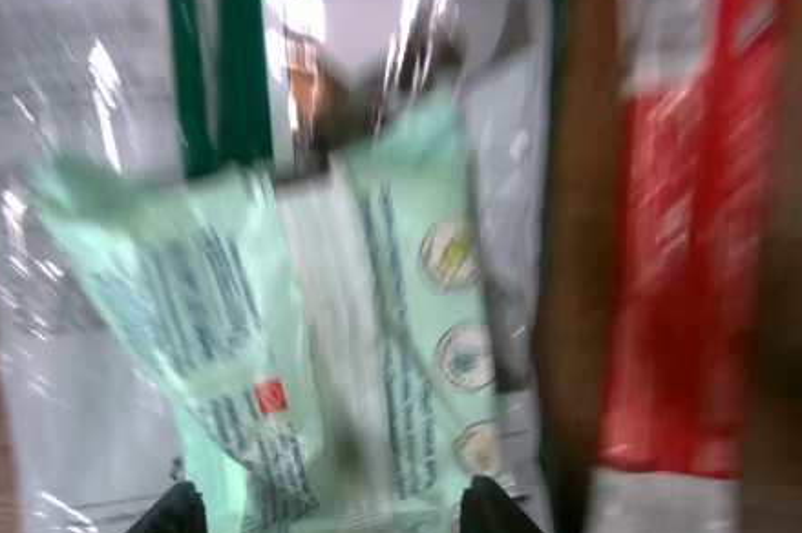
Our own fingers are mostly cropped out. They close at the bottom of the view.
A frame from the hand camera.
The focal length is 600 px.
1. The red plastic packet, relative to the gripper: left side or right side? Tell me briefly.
right
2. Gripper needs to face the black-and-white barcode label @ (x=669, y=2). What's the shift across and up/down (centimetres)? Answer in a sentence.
Move 7.4 cm right and 7.5 cm up to align with the black-and-white barcode label @ (x=669, y=2).
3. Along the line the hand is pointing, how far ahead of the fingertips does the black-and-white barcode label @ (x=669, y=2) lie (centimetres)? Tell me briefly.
About 7.5 cm, forward only.
